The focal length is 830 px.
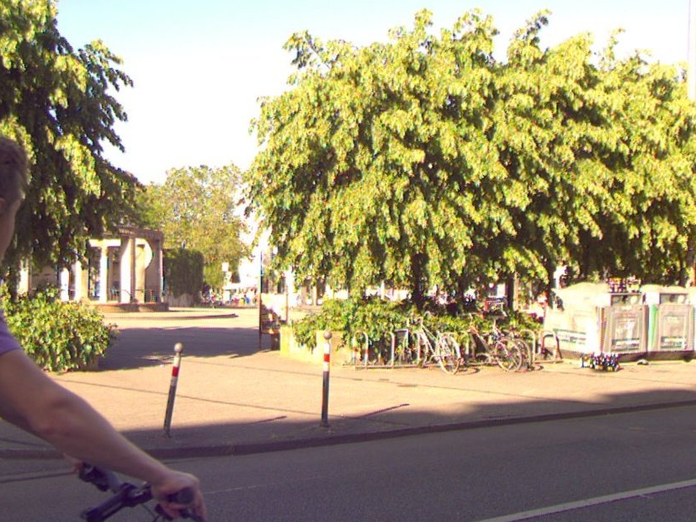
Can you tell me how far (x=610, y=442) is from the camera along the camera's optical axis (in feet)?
29.3

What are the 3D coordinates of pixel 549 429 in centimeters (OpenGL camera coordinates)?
(219, -181, -970)

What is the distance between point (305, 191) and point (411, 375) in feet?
15.8

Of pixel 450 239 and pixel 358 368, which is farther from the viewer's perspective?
pixel 450 239

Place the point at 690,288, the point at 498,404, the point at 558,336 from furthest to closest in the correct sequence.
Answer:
the point at 690,288 > the point at 558,336 > the point at 498,404

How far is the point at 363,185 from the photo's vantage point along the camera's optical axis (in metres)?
15.6

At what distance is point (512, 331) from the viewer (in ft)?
60.9

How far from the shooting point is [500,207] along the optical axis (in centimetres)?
1695

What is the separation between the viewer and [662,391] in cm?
1363

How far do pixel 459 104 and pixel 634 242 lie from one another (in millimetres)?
6214

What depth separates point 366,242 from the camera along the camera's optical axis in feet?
52.6

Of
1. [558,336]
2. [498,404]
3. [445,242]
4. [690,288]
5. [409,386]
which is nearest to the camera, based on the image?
[498,404]

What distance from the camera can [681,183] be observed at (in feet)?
66.2

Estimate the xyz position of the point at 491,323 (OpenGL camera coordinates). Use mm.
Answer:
(2858, -1244, -17708)

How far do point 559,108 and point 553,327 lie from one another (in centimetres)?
462

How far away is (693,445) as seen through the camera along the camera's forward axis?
8.85 metres

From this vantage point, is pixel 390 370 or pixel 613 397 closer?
pixel 613 397

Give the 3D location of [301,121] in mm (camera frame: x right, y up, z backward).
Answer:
(-959, 2658, -16625)

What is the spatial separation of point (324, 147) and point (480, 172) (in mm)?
3596

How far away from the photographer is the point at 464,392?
12254 mm

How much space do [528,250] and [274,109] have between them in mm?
5998

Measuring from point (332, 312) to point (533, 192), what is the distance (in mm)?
5510

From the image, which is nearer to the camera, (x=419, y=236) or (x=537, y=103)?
(x=419, y=236)
